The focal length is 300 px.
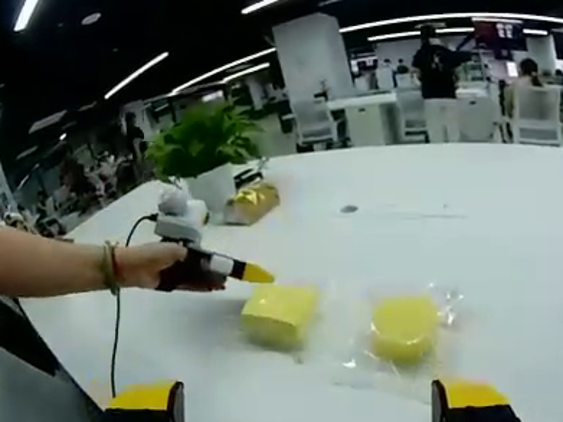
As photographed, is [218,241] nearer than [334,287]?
No

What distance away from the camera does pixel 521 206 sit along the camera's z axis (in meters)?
0.490

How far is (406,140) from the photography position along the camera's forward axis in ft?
10.001

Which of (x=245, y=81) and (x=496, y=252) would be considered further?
(x=245, y=81)

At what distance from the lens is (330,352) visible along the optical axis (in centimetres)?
33.3

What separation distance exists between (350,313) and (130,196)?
1776 mm

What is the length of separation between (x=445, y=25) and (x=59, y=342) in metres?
6.346

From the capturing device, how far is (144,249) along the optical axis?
38.1 cm

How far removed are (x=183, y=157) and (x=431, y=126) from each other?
250.6cm

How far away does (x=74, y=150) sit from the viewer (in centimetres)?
451.1

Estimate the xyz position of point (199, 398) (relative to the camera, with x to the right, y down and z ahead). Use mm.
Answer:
(-107, 225, 313)

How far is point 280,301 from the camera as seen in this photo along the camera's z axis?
387 mm

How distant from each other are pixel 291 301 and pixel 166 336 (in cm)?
23.0

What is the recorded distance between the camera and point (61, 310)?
0.642 m

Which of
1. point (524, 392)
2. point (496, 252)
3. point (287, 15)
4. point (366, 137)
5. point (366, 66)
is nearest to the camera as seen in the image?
point (524, 392)

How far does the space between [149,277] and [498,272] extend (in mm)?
501

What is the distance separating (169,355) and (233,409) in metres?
0.161

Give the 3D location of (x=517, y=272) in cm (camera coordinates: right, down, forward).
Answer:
(34.4, 8.0, 34.0)

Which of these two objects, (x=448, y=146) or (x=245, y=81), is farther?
(x=245, y=81)

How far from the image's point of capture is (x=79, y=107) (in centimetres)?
444.7

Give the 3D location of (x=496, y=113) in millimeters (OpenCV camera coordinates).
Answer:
(2173, -1112, 2476)

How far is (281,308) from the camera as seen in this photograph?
37.4 cm

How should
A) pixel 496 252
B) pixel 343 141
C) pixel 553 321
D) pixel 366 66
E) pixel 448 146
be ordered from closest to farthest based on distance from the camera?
pixel 553 321
pixel 496 252
pixel 448 146
pixel 343 141
pixel 366 66
